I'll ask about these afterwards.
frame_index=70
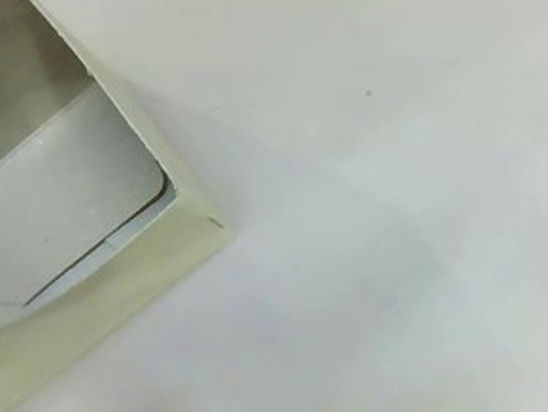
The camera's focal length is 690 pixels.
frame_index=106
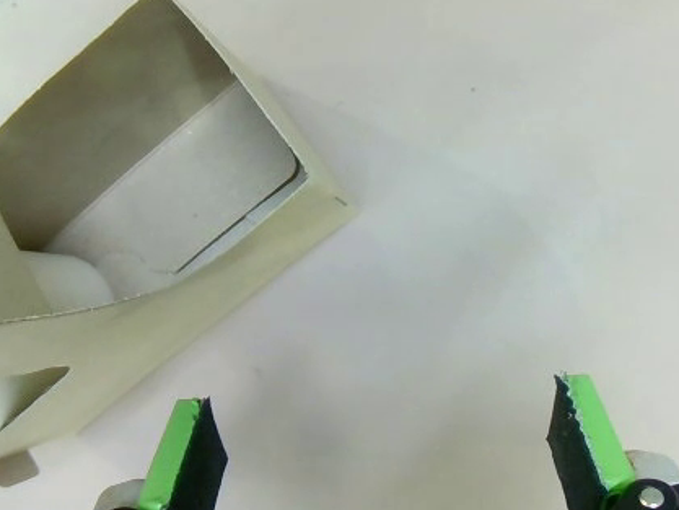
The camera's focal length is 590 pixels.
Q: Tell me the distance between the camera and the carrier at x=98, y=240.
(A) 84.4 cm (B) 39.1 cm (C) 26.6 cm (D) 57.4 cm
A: C
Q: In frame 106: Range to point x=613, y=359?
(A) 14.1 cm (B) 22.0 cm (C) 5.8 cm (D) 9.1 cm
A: B
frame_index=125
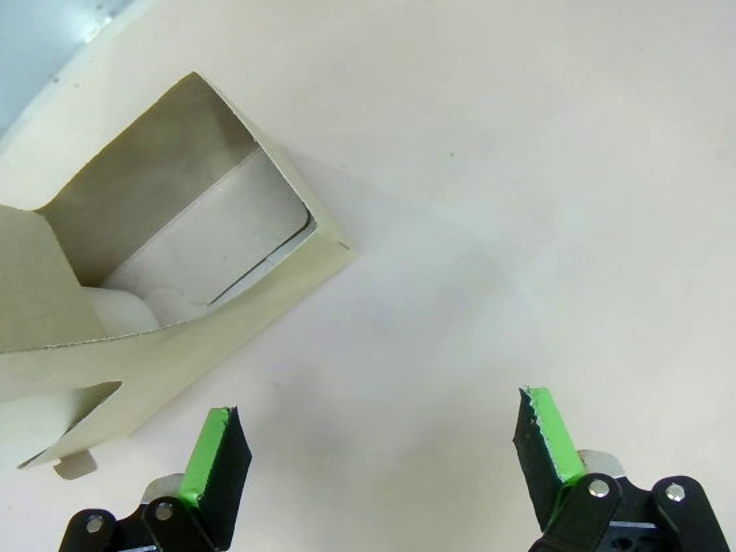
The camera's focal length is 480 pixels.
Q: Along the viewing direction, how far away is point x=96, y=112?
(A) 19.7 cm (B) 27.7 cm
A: B
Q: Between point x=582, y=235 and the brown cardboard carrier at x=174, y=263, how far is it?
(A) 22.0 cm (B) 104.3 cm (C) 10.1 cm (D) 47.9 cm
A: A
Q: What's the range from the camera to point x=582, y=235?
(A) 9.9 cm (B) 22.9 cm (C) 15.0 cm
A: B
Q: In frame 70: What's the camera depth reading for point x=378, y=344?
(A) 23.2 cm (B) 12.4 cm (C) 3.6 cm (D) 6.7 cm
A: A
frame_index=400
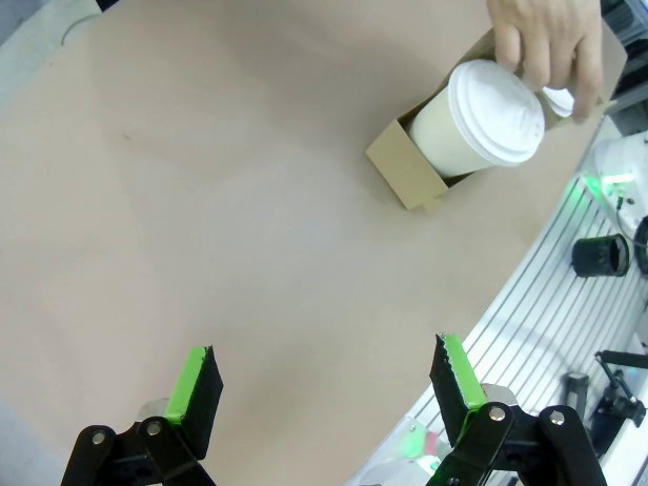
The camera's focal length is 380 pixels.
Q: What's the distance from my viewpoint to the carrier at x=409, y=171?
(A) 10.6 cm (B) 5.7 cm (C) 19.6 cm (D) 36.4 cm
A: D
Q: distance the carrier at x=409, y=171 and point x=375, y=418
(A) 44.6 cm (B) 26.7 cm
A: B
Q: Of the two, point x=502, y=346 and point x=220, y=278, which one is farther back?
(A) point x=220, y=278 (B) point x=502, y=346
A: B
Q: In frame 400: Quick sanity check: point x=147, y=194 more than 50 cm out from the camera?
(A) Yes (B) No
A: B
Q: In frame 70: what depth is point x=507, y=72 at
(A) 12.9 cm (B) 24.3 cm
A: B
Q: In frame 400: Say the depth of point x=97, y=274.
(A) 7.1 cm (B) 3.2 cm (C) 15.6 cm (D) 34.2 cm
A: D
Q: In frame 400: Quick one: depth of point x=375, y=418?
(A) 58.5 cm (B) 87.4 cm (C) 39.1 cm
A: C
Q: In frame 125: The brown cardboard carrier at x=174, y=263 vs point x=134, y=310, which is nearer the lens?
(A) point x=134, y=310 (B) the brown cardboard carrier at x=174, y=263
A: A
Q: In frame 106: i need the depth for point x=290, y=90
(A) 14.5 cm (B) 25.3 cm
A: B
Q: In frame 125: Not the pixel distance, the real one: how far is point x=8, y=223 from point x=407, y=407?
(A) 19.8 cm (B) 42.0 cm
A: A
